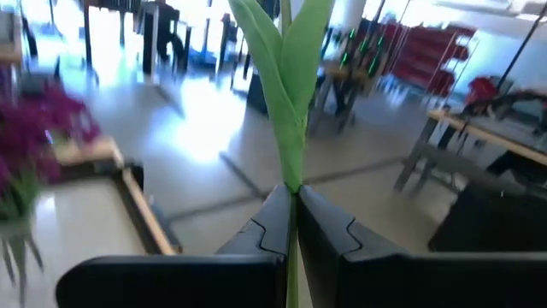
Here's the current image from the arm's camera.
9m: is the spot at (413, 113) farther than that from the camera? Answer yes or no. no
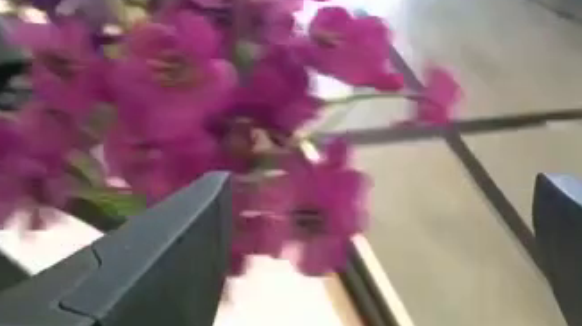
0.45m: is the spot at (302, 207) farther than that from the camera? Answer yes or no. no
